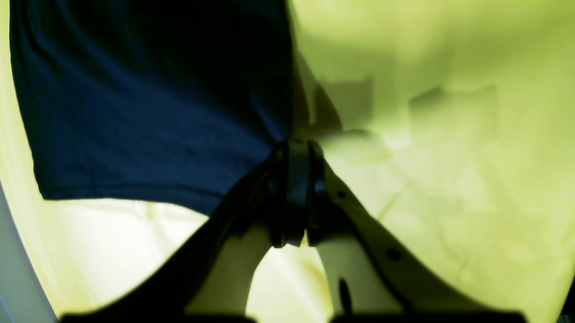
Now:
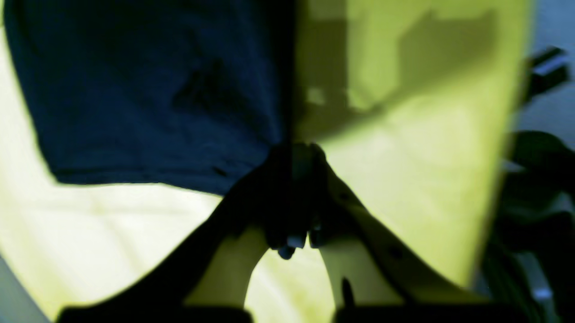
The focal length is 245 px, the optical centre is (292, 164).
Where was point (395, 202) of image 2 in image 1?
[483, 245]
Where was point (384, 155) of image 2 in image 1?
[476, 190]
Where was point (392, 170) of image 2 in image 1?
[484, 207]
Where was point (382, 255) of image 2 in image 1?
on the gripper
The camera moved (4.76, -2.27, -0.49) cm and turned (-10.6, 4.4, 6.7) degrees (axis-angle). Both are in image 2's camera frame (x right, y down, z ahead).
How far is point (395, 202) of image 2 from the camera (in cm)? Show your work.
Same point in image 1: (483, 245)
Lens distortion: small
Corrected for the turn = (483, 245) rotated by (10.6, -4.4, -6.7) degrees = (454, 175)
Shift in x = 454 - 395 = 59 px
Pixels from centre = 454 - 292 = 162 px
Depth = (focal length · move right - pixels from centre · move ahead) / shift = (245 · 4.76 - 162 · (-0.49)) / 59 = (1166.2 - (-79.38)) / 59 = 1245.58 / 59 = 21.1 cm
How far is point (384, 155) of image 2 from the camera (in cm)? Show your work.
Same point in image 1: (476, 190)
Lens distortion: small
Corrected for the turn = (476, 190) rotated by (10.6, -4.4, -6.7) degrees = (448, 125)
Shift in x = 448 - 384 = 64 px
Pixels from centre = 448 - 292 = 156 px
Depth = (focal length · move right - pixels from centre · move ahead) / shift = (245 · 4.76 - 156 · (-0.49)) / 64 = (1166.2 - (-76.44)) / 64 = 1242.64 / 64 = 19.4 cm
